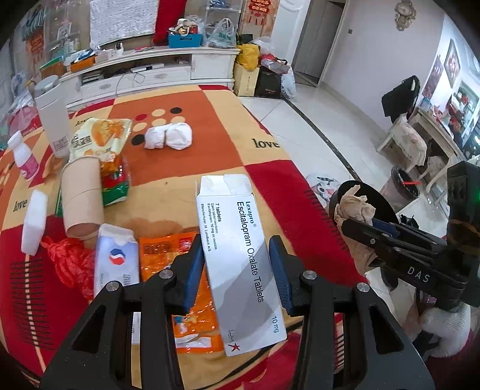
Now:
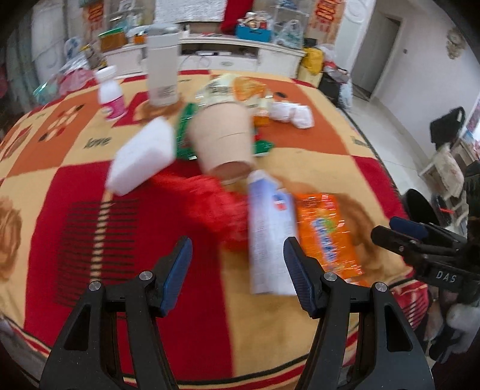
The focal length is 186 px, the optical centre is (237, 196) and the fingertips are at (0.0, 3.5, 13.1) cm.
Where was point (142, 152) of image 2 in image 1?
[25, 226]
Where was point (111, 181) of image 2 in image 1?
[22, 246]
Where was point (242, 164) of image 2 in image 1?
[85, 224]
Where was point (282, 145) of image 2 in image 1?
[151, 178]
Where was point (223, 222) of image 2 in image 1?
[73, 281]
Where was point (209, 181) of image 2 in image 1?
[60, 246]
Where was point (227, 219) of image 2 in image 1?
[75, 278]
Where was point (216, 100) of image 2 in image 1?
[77, 154]
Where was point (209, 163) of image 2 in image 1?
[65, 226]
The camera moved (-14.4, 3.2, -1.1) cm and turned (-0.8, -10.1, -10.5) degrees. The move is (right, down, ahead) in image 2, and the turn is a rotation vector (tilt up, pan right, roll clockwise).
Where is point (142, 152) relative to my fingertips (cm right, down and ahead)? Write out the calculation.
Match in image 1: (25, 226)
Lens distortion: too large to triangulate
Depth ≈ 15.8 cm
Right of the camera ≈ -9.1 cm
Down from the camera ≈ -4.2 cm
Offset = (right, down, depth) − fingertips = (-9.1, -4.2, 15.8) − (0.0, 3.5, 13.1) = (-9.1, -7.7, 2.7) cm
If I closed now, would that point be between the fingertips? no
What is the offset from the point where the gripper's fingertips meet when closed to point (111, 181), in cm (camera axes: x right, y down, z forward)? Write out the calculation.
Match in image 1: (22, 246)
Lens distortion: too large to triangulate
Depth ≈ 17.0 cm
Right of the camera ≈ -13.9 cm
Down from the camera ≈ -1.6 cm
Offset = (right, down, depth) − fingertips = (-13.9, -1.6, 17.0) − (0.0, 3.5, 13.1) = (-13.9, -5.1, 3.9) cm
If I closed now, would that point be between the fingertips? no
